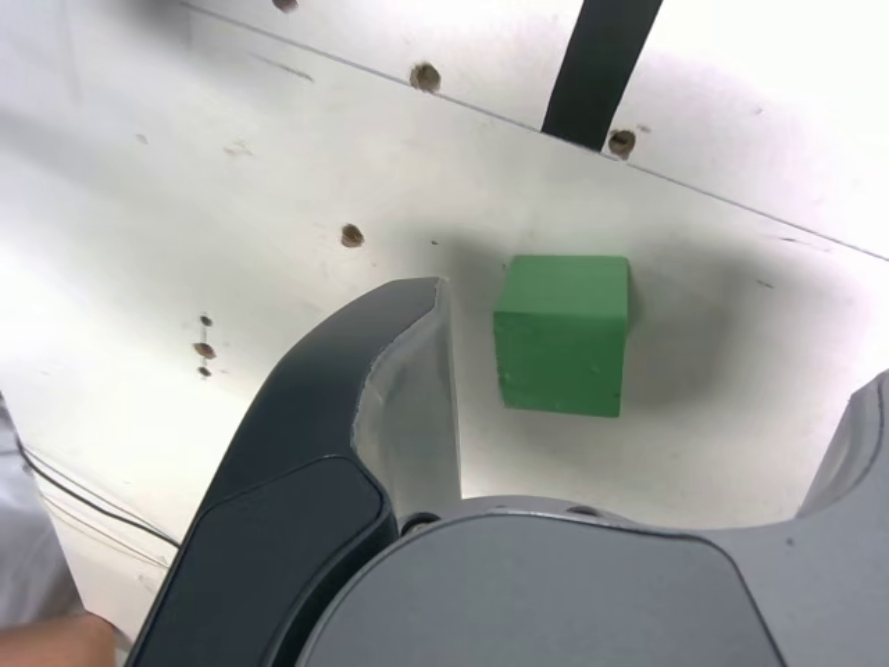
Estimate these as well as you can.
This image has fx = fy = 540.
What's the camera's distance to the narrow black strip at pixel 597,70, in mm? 156 mm.
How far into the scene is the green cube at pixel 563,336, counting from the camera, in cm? 16.5 cm.
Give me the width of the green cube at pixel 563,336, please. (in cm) 4.0 cm.
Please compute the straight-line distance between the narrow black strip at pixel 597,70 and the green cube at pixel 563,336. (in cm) 7.8 cm.
